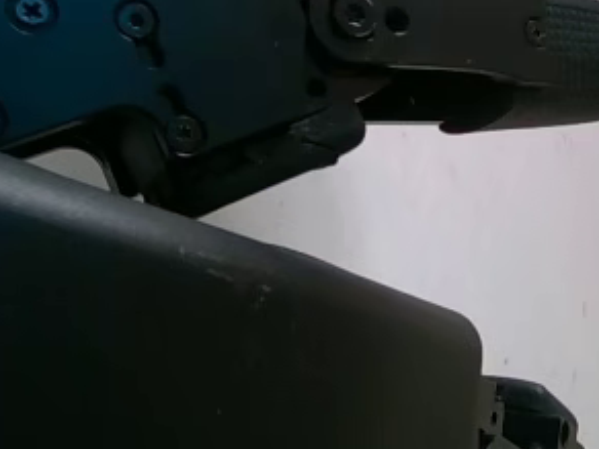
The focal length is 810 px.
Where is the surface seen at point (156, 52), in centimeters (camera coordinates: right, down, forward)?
(-1.5, -1.8, 8.5)

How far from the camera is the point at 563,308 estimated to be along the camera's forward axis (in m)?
0.48

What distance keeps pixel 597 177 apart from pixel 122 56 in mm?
525

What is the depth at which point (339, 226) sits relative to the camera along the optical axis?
301mm

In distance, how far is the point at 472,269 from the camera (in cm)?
38.3

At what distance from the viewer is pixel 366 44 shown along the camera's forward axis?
0.09m

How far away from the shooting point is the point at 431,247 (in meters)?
0.35

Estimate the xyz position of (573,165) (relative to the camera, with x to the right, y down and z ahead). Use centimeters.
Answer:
(18.1, -3.9, 51.6)

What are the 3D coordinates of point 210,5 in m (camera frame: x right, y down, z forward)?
(-0.010, -0.024, 0.087)

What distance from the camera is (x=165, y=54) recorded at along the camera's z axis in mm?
85

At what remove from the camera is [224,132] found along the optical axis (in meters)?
0.09

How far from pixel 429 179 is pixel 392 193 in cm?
3.5

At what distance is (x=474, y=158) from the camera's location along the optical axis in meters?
0.40

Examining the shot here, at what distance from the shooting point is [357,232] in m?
0.31

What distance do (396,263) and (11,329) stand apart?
0.907ft
